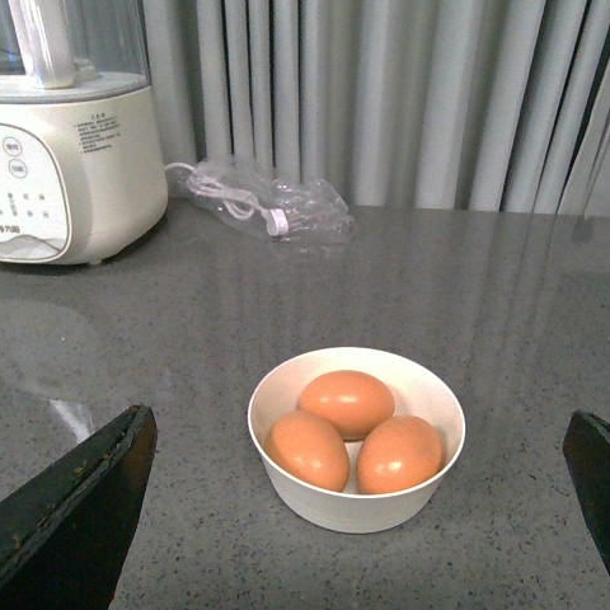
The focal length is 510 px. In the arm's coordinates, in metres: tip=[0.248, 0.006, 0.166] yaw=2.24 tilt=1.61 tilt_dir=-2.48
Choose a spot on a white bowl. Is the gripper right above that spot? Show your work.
White bowl: pixel (357, 510)
Where the gripper would land: below the picture
Error right in the picture ≈ 0.012 m
Error up in the picture ≈ 0.093 m
Picture right, in the arm's axes = (cos(yaw), sin(yaw)) = (cos(2.24), sin(2.24)) = (-0.620, 0.784)
Picture up, in the arm's axes = (-sin(yaw), cos(yaw)) = (-0.784, -0.620)
Move = error right * picture right + error up * picture up = 0.012 * (-0.620, 0.784) + 0.093 * (-0.784, -0.620) = (-0.080, -0.048) m
Goal = tip + move = (0.248, 0.006) + (-0.080, -0.048) = (0.168, -0.042) m
Distance to move = sqrt((-0.080)^2 + (-0.048)^2) = 0.093 m
Lined up (within 0.02 m)? 0.093 >= 0.02, so no
